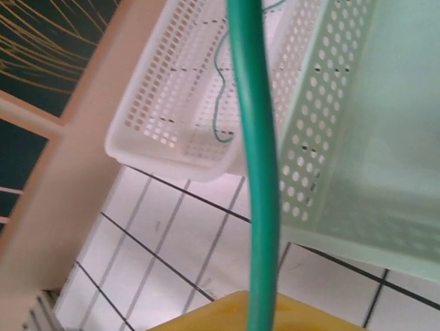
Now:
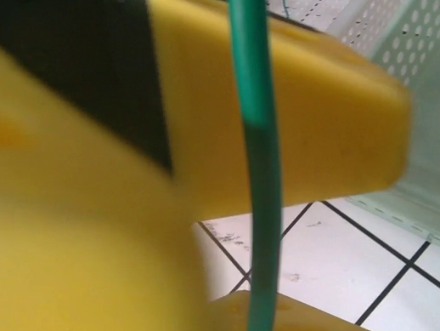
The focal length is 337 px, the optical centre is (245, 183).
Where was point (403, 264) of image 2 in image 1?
[377, 283]
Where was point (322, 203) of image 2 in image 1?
[297, 245]
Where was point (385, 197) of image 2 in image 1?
[331, 243]
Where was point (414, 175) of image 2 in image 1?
[364, 199]
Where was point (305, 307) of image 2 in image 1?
on the gripper
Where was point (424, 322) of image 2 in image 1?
out of view
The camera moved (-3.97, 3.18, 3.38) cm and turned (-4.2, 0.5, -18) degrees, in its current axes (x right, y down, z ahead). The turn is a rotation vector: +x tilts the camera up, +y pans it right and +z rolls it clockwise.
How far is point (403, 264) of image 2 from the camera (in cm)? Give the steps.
Match in image 1: (377, 283)
Lens distortion: small
With the camera's turn undone = (377, 283) rotated by (4.2, -0.5, 18) degrees = (338, 291)
Parallax in x = 338 - 403 = -65 px
Pixels from centre = 338 - 245 = 93 px
Depth = (focal length * move right - pixels from centre * move ahead) / parallax = (337 * (-3.97) - 93 * 3.38) / (-65) = (-1337.89 - 314.34) / (-65) = -1652.23 / (-65) = 25.4 cm
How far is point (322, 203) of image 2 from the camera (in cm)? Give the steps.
Match in image 1: (297, 245)
Lens distortion: small
With the camera's turn undone = (297, 245) rotated by (4.2, -0.5, 18) degrees = (276, 232)
Parallax in x = 276 - 322 = -46 px
Pixels from centre = 276 - 245 = 31 px
Depth = (focal length * move right - pixels from centre * move ahead) / parallax = (337 * (-3.97) - 31 * 3.38) / (-46) = (-1337.89 - 104.78) / (-46) = -1442.67 / (-46) = 31.4 cm
